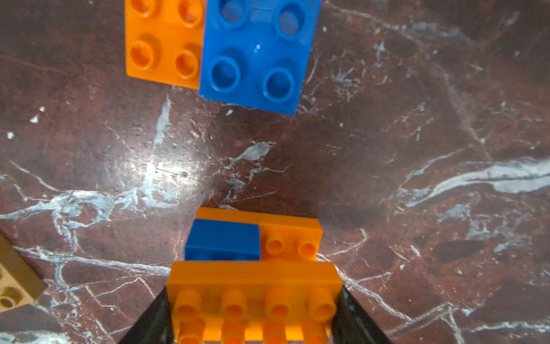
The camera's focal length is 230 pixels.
The nearer to the camera, of point <224, 43> and the held brick at pixel <253, 309>, is point <224, 43>.
The picture puts point <62, 175> at a depth of 10.3 cm.
Along the camera's viewing axis, point <384, 191> is 12.4 cm out.
As the crow flies, the held brick at pixel <253, 309> to point <300, 328> is 2.1 cm.
As the crow flies, point <169, 62> to point <62, 175> is 8.0 cm.
Relative to point <169, 62>, point <223, 139> is further back by 2.4 cm.
